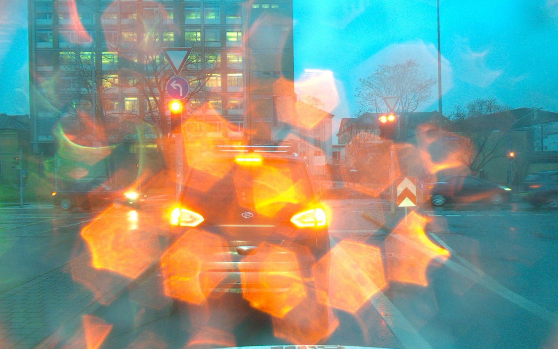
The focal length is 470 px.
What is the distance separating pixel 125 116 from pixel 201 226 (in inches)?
333

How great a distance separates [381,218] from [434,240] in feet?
4.76

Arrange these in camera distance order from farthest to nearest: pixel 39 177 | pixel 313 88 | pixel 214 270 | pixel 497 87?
pixel 39 177
pixel 313 88
pixel 497 87
pixel 214 270

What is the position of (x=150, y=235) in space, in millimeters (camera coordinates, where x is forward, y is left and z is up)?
(10388, 2947, -1353)

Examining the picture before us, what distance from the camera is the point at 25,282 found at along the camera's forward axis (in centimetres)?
635

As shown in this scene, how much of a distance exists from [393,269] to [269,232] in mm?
8426

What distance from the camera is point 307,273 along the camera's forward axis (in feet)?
15.4

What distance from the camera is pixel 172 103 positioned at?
41.1 feet

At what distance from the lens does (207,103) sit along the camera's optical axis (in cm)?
1274

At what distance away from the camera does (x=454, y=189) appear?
1218 centimetres

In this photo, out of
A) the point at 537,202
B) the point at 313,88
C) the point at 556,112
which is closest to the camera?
the point at 313,88

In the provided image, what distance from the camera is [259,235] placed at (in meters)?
4.68

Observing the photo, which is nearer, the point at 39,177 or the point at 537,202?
the point at 537,202

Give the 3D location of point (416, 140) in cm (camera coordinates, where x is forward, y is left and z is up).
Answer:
(1541, -437, 97)

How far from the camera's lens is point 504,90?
11.7 meters

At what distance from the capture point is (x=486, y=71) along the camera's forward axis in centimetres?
1177

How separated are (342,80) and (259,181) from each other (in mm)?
11652

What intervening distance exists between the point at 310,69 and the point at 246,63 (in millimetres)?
3470

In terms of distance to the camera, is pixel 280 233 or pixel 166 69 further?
pixel 166 69

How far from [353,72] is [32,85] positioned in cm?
7520

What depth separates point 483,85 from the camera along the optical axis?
11804 mm

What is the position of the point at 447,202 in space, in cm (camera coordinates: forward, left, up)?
(1222, -427, -77)

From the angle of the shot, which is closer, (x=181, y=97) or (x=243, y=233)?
(x=243, y=233)
